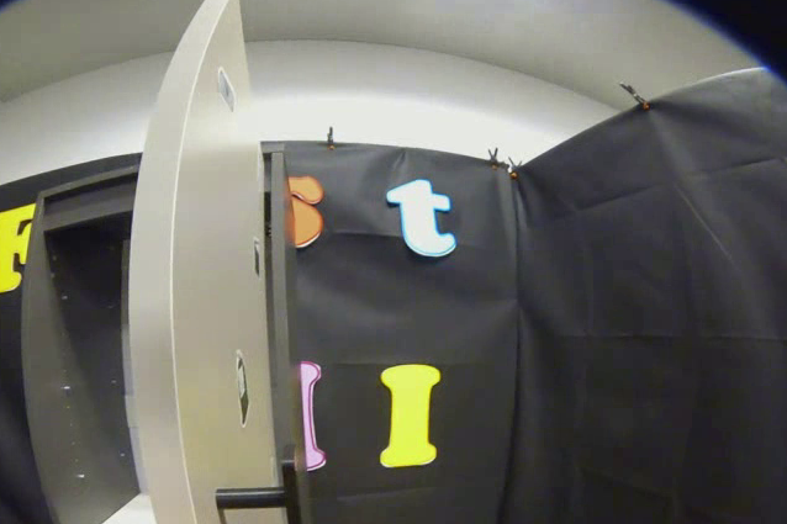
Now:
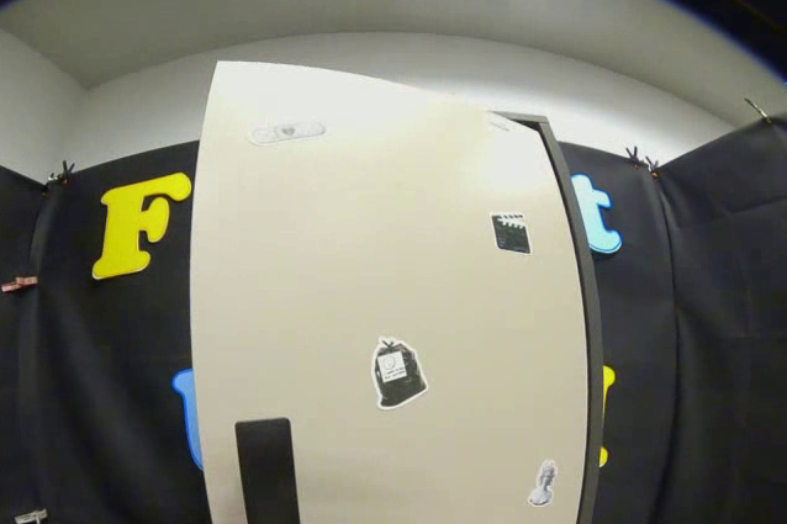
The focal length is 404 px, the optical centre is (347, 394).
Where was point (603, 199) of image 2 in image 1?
[443, 202]
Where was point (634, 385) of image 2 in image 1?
[464, 384]
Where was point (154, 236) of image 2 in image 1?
[23, 258]
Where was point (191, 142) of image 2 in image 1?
[61, 170]
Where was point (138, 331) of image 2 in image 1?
[12, 342]
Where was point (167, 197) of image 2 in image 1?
[33, 223]
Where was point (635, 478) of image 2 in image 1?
[479, 476]
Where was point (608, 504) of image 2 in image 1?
[444, 498]
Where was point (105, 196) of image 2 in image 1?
out of view
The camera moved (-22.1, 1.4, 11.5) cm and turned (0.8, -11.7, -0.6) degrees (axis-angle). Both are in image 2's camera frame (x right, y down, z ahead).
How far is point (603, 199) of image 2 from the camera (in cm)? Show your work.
In image 1: (443, 202)
Lens distortion: too large to triangulate
Depth by eye ≈ 81.1 cm
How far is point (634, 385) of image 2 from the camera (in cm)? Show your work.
In image 1: (464, 384)
Lens distortion: too large to triangulate
Depth by eye ≈ 86.7 cm
